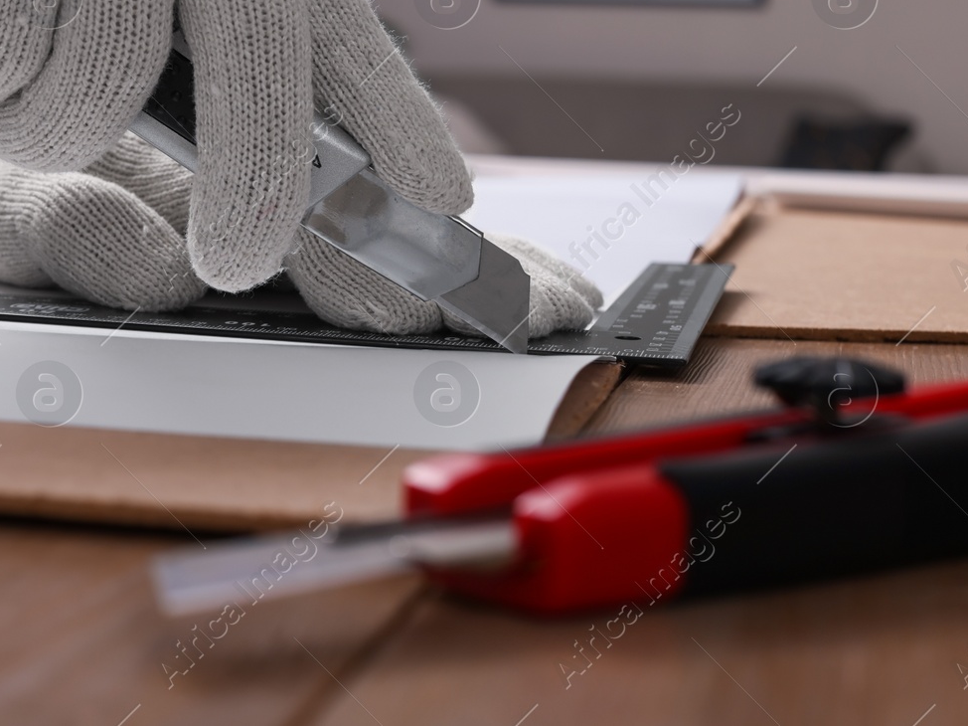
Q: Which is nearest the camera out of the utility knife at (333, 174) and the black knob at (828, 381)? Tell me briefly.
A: The black knob.
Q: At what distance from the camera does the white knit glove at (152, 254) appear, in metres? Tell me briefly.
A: Around 0.46 m.
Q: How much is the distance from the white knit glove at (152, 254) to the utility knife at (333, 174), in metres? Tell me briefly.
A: About 0.06 m, straight-line.
